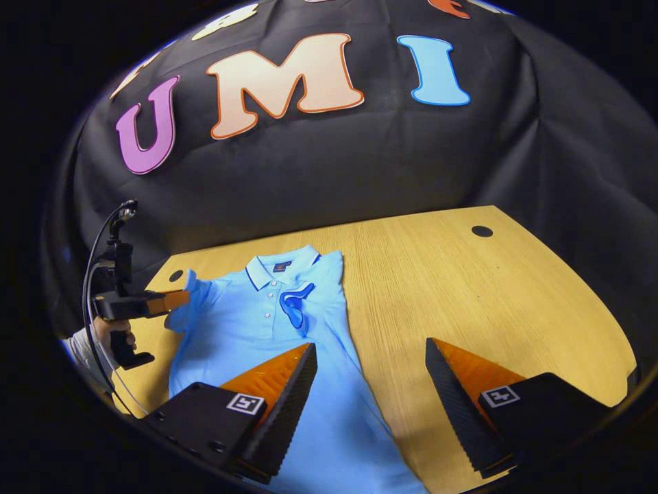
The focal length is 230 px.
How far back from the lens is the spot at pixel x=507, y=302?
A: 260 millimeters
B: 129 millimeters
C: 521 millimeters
A

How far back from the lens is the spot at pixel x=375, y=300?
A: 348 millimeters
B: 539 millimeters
A

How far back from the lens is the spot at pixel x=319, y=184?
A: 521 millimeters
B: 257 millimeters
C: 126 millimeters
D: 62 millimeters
A

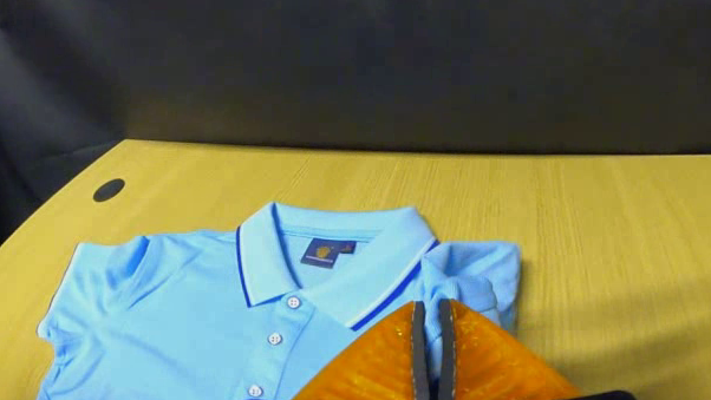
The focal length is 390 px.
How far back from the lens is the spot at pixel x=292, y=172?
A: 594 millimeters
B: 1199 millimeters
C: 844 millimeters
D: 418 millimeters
D

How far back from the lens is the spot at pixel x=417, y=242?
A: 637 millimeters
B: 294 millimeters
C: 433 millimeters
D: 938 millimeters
B

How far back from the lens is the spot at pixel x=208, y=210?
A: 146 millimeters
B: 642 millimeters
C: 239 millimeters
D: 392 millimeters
D

